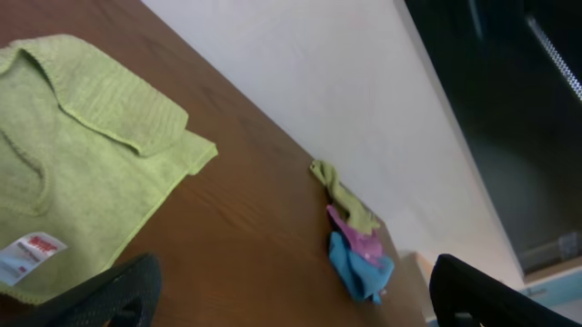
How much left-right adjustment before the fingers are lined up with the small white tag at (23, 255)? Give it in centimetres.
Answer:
17.5 centimeters to the left.
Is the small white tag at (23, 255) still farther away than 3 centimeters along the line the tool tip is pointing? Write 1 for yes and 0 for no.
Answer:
1
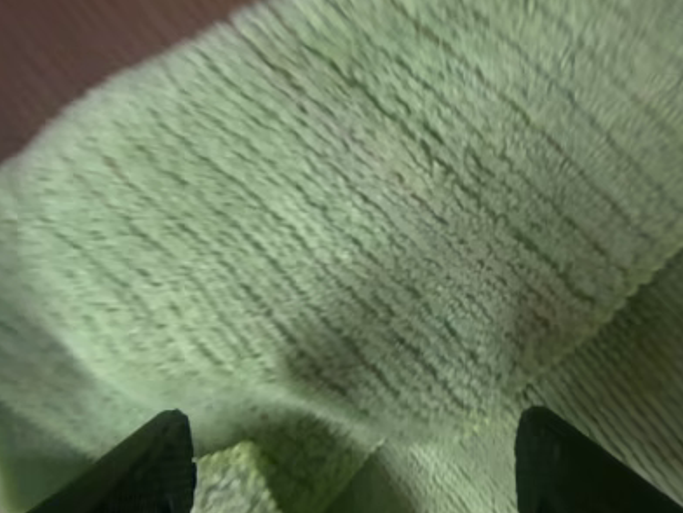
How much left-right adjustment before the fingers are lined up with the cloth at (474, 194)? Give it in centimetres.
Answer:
2.6 centimeters to the right.
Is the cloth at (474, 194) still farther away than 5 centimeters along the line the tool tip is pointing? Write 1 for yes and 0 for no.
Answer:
0
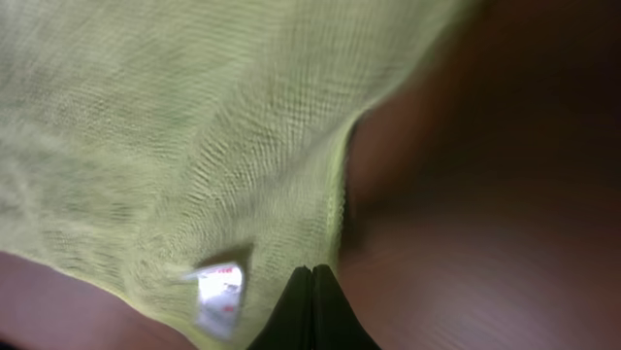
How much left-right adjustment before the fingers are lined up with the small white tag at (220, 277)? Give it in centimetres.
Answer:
4.1 centimeters to the left.
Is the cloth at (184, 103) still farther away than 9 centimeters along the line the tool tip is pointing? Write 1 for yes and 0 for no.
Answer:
0
